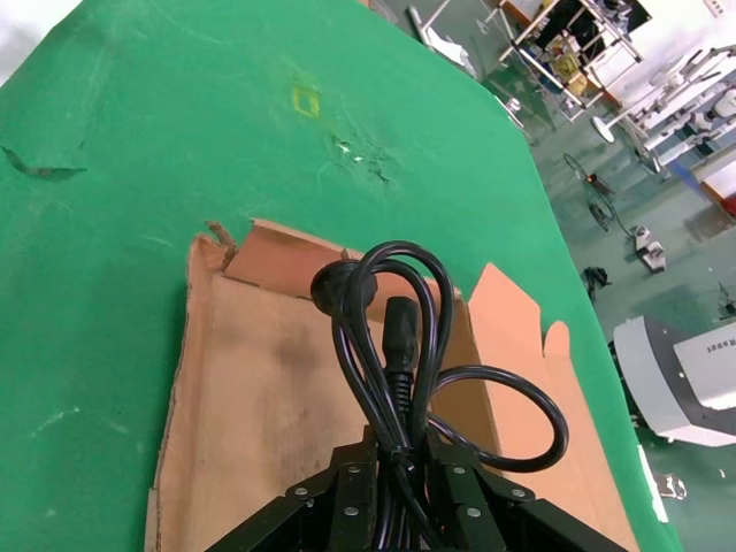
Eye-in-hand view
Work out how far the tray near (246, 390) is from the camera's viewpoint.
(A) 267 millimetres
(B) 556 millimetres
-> (A)
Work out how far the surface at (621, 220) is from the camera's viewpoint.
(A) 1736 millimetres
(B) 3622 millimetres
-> (B)
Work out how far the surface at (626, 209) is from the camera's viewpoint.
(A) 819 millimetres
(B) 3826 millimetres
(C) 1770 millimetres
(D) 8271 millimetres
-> (B)
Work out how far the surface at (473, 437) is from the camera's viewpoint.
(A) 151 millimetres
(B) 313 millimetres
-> (B)
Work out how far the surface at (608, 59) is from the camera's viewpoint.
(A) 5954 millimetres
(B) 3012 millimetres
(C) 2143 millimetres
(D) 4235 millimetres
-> (D)
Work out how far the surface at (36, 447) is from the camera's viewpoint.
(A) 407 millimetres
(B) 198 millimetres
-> (B)
